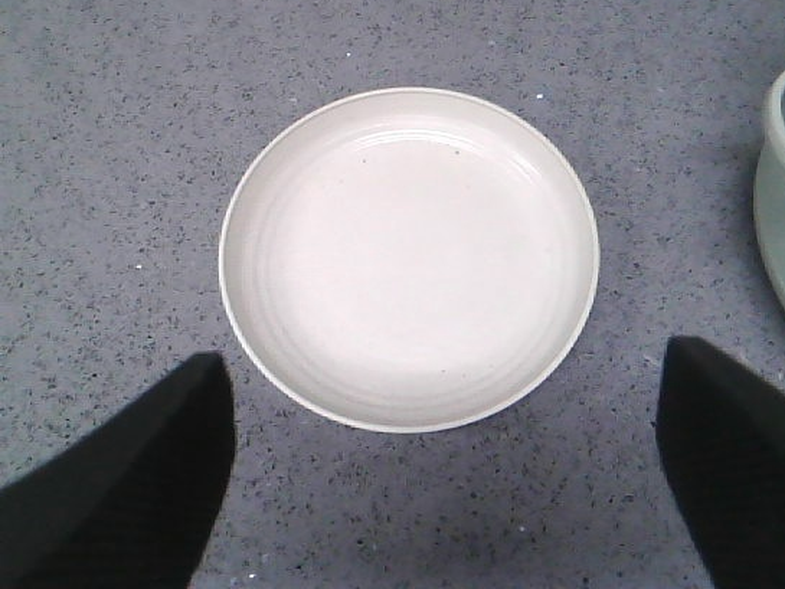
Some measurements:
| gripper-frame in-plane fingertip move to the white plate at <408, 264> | 0.016 m left and 0.094 m down |
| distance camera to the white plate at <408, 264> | 0.384 m |
